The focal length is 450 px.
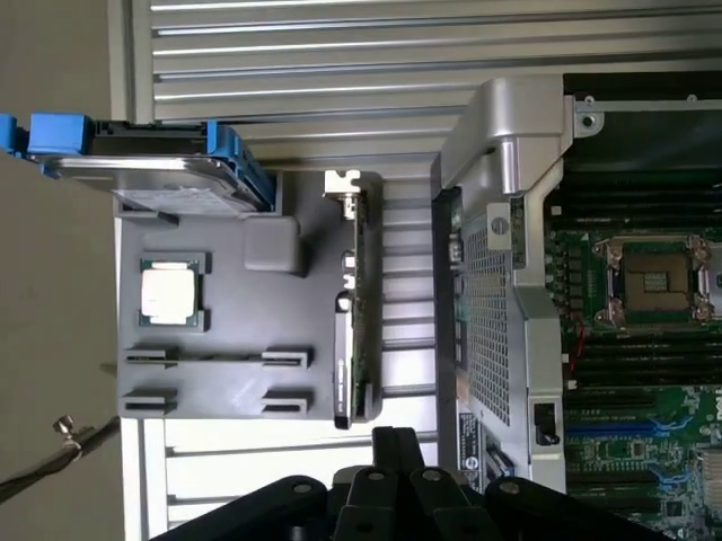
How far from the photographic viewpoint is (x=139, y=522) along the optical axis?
37.0 centimetres

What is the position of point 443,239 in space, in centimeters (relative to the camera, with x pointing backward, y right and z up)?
(-36.2, 6.8, 3.0)

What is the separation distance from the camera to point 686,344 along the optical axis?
0.357 metres

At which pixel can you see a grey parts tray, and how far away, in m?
(226,383), 0.362 m

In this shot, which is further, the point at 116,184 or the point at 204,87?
the point at 204,87

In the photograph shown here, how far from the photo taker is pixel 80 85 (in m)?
1.226

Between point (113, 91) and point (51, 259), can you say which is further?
point (51, 259)

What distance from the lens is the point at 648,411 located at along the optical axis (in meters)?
0.355

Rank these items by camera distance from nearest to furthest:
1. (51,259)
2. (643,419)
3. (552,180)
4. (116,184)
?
(552,180)
(116,184)
(643,419)
(51,259)

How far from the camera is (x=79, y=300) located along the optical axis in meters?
1.225

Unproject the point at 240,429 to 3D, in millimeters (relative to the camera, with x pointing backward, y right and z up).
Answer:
(-376, -101, -131)

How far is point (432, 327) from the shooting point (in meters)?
0.378

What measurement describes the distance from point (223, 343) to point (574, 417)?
29.2 cm

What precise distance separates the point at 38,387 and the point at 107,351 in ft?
0.725

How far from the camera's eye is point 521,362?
0.700 feet

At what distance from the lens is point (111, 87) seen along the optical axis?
1.250 feet

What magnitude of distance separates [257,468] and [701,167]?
17.41 inches

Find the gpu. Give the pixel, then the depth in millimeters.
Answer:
(352, 327), 292 millimeters

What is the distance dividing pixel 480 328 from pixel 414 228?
0.120 metres
